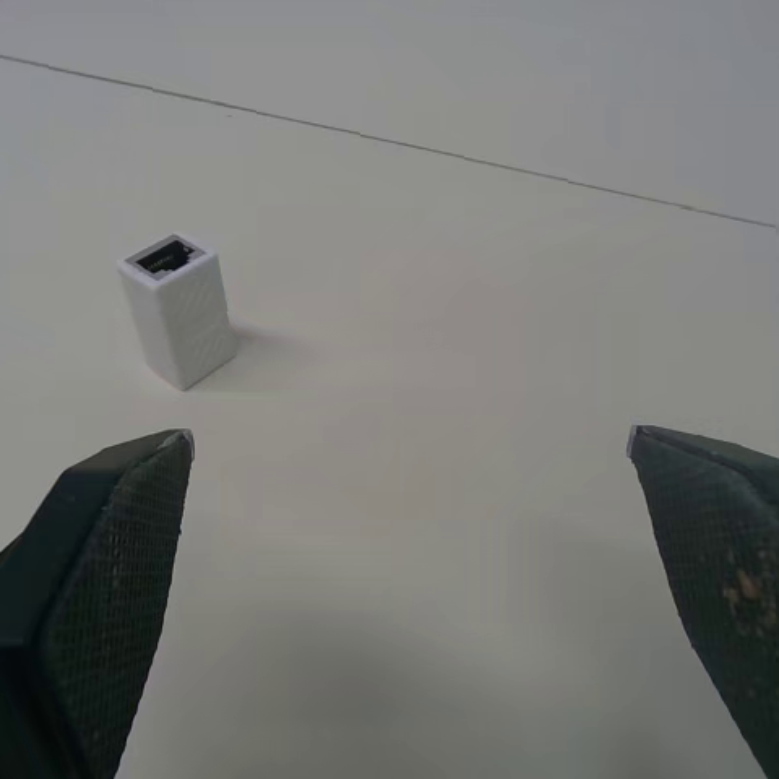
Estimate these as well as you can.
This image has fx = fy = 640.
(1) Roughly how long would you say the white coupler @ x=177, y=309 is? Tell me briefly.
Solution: 4.3 cm.
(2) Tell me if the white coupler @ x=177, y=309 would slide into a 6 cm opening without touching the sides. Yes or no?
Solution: Yes
